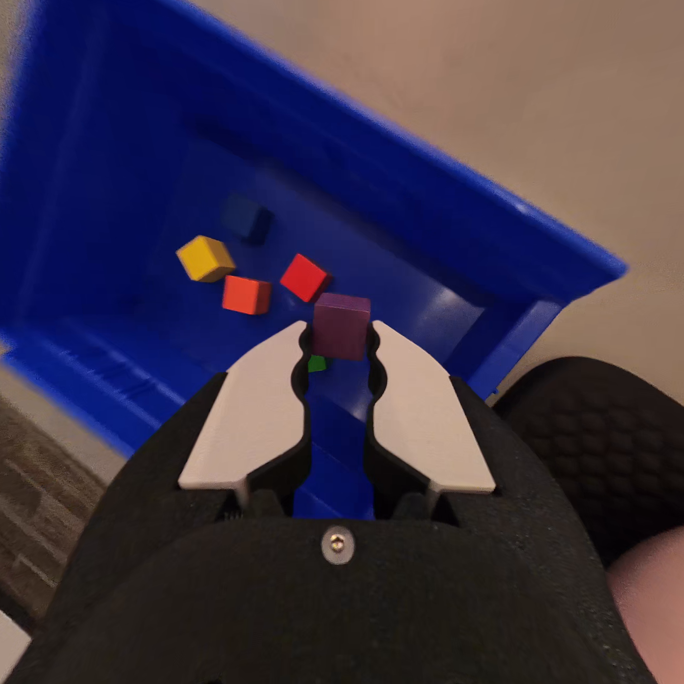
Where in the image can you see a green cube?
[316, 363]

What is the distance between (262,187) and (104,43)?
10.6 centimetres

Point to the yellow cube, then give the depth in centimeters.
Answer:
(205, 258), 21.9 centimeters

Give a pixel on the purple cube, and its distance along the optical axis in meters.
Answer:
[340, 326], 0.129 meters

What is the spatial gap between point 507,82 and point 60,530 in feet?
7.355

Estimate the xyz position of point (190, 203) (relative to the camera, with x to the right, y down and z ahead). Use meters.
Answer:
(-0.127, -0.116, 0.242)

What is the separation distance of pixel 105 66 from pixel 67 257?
120 millimetres

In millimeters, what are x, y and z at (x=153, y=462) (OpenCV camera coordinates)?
(-43, 28, 66)

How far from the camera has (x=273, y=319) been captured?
0.800 feet

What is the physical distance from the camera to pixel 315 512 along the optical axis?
0.198 metres

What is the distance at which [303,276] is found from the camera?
8.12 inches

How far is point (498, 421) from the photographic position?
0.259ft

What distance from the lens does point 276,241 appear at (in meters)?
0.233

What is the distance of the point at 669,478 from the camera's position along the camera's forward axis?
0.186 meters

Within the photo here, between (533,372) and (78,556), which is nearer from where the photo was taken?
(78,556)

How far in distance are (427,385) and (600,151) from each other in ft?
0.698

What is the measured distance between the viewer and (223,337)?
25.6 centimetres

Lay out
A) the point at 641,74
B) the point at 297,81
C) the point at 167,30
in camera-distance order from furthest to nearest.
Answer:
the point at 641,74 > the point at 167,30 > the point at 297,81

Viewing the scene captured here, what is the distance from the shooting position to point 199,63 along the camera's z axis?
154 mm

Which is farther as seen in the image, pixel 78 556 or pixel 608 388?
pixel 608 388

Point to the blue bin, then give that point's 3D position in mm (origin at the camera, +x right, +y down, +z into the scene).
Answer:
(407,207), at (37, -76, 163)
